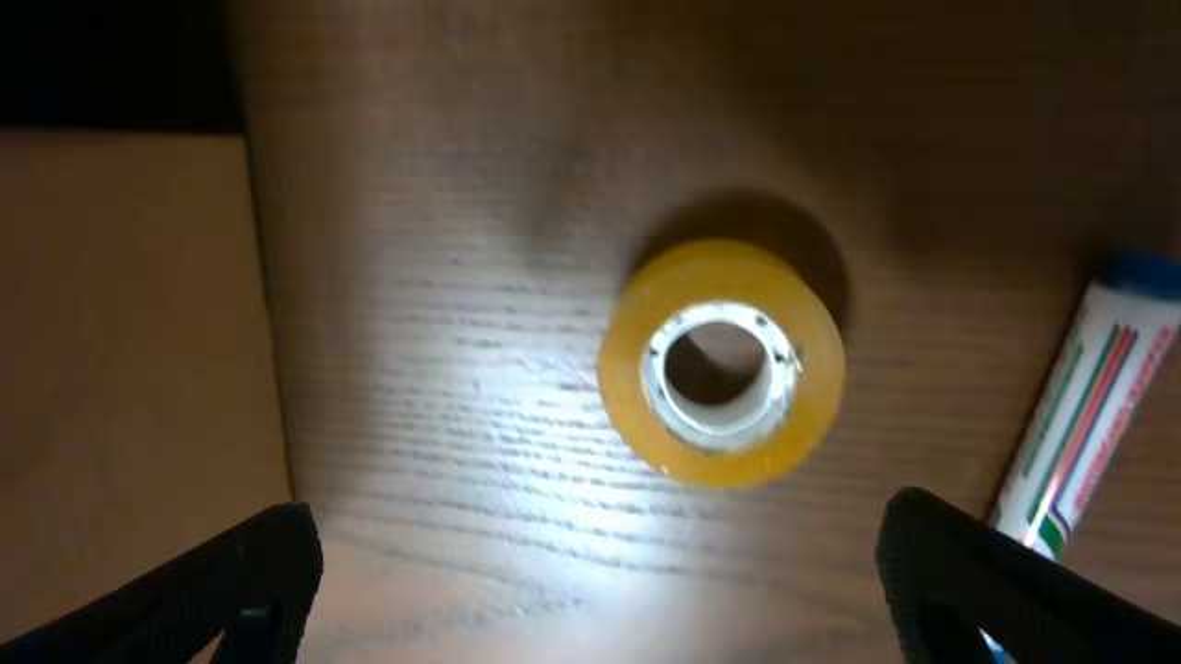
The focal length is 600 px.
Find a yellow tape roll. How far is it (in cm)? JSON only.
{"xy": [711, 283], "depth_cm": 12.7}
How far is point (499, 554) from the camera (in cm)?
18.1
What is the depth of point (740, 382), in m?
0.152
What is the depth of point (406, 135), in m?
0.143
